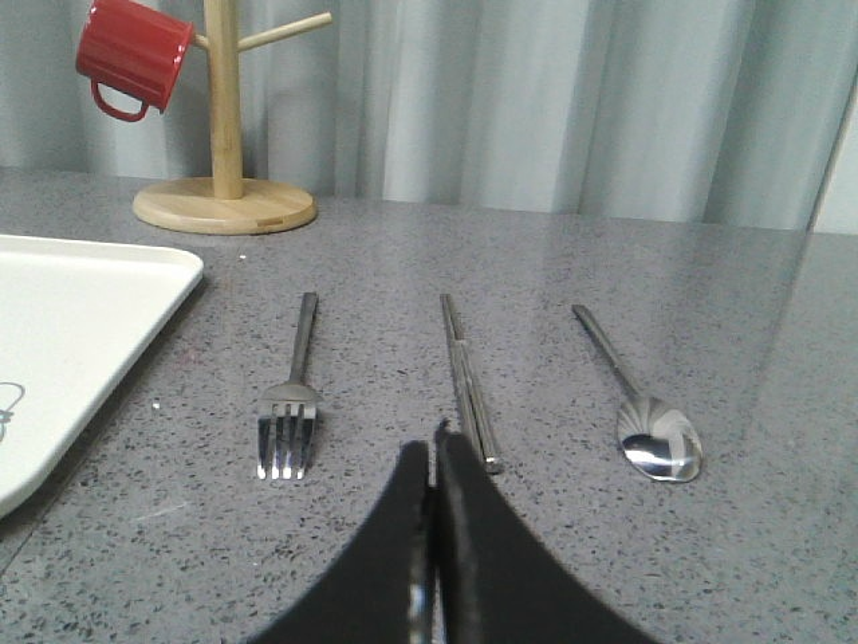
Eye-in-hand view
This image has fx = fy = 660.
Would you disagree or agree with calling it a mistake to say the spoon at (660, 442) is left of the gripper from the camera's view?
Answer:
agree
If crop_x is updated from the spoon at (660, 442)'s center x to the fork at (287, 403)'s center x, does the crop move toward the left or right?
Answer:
left
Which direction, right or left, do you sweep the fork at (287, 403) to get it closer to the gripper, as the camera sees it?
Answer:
right
